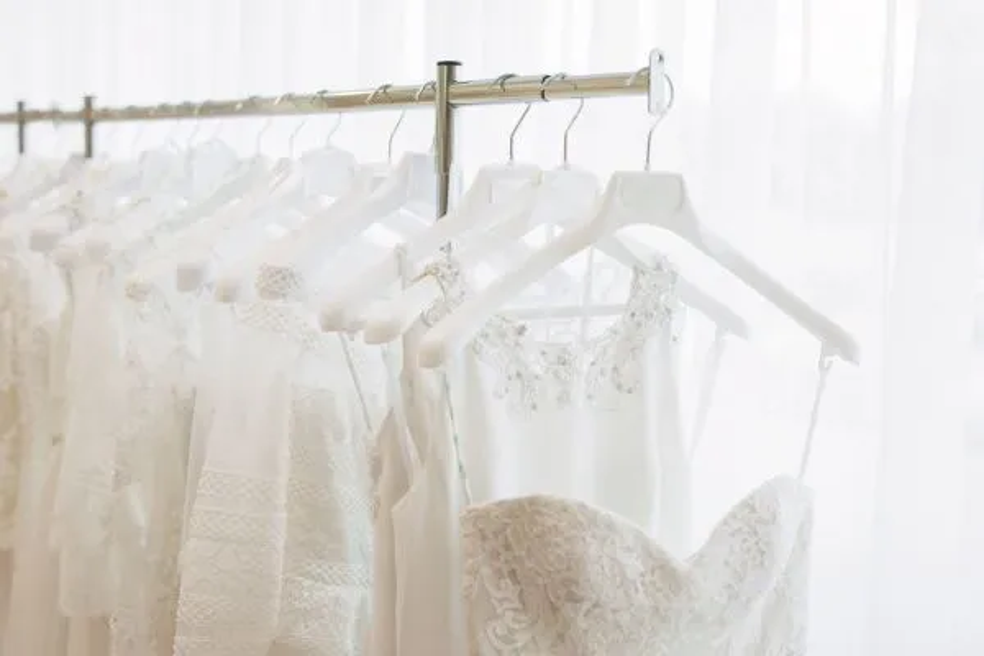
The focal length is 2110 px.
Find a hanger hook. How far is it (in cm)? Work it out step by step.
Pixel: (660, 117)
Edges: (646, 169), (671, 77)
Apparent size = √((671 − 646)² + (169 − 77)²) = 95 px
Physical size ≈ 9.6 cm
Depth = focal length × physical size ÷ apparent size = 2110 × 9.6 ÷ 95 = 213.2 cm
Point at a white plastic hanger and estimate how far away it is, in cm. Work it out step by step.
Pixel: (612, 218)
Edges: (428, 330), (848, 333)
Apparent size = √((848 − 428)² + (333 − 330)²) = 420 px
Physical size ≈ 41.4 cm
Depth = focal length × physical size ÷ apparent size = 2110 × 41.4 ÷ 420 = 208.0 cm
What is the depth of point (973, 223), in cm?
218.4
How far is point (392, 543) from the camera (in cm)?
209.0
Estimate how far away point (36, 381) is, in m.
2.817
